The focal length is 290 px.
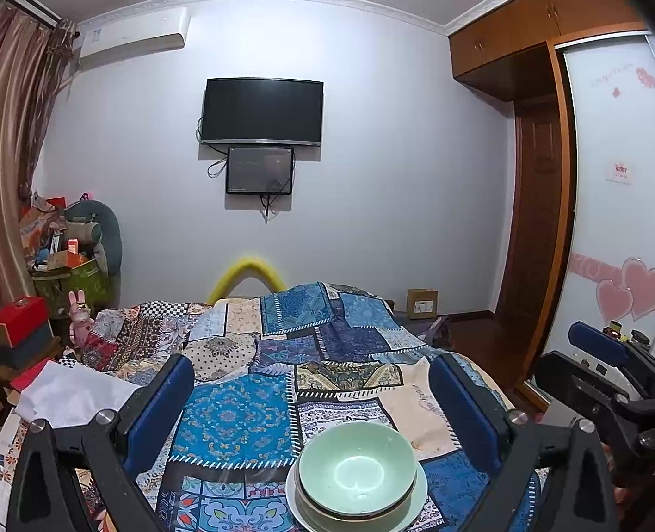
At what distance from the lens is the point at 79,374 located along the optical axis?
0.548 m

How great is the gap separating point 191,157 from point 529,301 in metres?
2.654

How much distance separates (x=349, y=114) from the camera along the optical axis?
1.660m

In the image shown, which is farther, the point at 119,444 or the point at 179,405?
the point at 179,405

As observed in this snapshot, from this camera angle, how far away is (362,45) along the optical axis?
154.5cm

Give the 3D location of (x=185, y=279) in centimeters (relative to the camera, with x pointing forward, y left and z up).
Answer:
(166.2, 91.0, -7.9)

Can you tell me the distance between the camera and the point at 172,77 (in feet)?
4.358

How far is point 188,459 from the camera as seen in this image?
12.94 inches

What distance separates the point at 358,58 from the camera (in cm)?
156.9

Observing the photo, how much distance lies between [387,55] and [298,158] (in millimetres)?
1049

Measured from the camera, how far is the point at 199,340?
81.0 centimetres

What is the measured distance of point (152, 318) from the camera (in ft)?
3.277

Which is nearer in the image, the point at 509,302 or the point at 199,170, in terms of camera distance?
the point at 199,170

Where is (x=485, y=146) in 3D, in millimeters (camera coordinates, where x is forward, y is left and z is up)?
(1939, -1306, 987)

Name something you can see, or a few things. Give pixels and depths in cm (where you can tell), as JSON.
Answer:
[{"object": "patchwork bedspread", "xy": [266, 356], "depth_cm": 74.6}, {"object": "pale green bowl", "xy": [357, 475], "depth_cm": 30.3}, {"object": "pale green plate", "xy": [421, 495], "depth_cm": 27.7}, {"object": "wardrobe", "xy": [613, 208]}]

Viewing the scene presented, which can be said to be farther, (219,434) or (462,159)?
(462,159)

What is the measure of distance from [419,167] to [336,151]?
0.609 m

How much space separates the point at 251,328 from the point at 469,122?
7.106 ft
